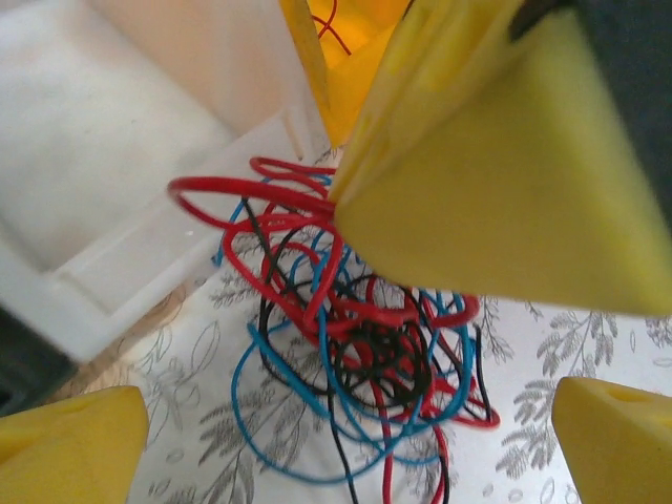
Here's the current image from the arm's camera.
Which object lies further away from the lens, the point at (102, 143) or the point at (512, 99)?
point at (102, 143)

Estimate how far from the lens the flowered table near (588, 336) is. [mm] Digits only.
200

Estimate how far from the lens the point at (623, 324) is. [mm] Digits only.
207

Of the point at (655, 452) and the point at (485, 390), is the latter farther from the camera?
Yes.

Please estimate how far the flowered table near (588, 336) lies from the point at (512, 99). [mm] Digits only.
208

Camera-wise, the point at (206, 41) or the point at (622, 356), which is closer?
point at (206, 41)

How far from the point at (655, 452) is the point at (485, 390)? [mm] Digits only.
118

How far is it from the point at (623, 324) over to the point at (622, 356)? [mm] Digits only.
17

